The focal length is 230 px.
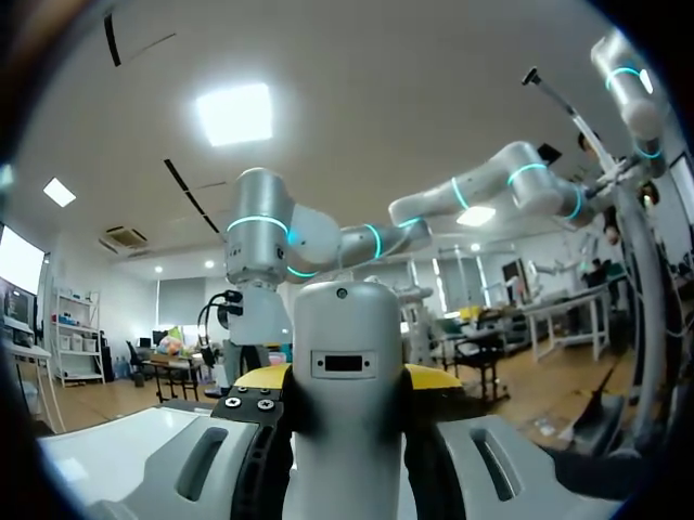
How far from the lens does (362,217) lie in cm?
359.0

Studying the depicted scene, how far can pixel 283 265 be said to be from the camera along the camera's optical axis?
324mm

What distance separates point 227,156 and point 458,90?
7.515ft

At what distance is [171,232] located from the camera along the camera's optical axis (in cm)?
283.9

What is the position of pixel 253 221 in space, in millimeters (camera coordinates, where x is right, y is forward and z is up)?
(-141, 302, 67)

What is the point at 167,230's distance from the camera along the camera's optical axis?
2740mm

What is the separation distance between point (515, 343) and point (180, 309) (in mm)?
6818

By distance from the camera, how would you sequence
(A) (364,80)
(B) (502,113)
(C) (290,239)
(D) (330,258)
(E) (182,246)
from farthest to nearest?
(E) (182,246), (B) (502,113), (A) (364,80), (D) (330,258), (C) (290,239)

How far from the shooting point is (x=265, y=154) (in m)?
1.996

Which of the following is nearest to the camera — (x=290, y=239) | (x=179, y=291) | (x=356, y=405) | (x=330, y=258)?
(x=356, y=405)

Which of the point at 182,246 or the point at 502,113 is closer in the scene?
the point at 502,113

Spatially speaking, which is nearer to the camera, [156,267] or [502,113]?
[502,113]

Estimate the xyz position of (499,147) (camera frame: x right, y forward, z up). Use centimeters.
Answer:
(180.2, 211.0, 147.8)

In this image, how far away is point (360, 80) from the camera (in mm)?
1368

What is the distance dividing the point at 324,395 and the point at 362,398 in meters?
0.014

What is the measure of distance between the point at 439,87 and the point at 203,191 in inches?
108.33

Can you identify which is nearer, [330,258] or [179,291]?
[330,258]

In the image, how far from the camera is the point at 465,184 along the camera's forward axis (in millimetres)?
529

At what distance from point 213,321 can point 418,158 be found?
15.414ft

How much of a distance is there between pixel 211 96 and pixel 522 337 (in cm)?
555.3

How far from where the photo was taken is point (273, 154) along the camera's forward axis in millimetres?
2029

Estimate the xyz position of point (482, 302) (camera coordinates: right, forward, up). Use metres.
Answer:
(2.783, 4.351, -0.747)

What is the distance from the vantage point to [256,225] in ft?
0.990
